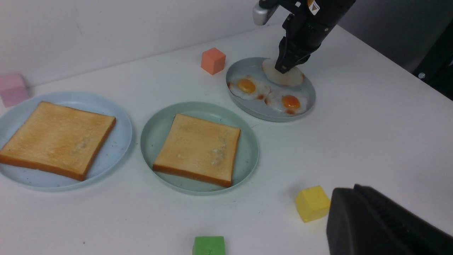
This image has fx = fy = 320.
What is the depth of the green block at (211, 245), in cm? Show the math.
Actual size ≈ 3.6 cm
Edges: (193, 245), (224, 245)
Size in pixels = 224 - 193 = 31 px
Distance = focal length × actual size / size in pixels = 320 × 3.6 / 31 = 37.2 cm
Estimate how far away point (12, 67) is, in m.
0.514
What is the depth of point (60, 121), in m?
0.482
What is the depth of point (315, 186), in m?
0.465
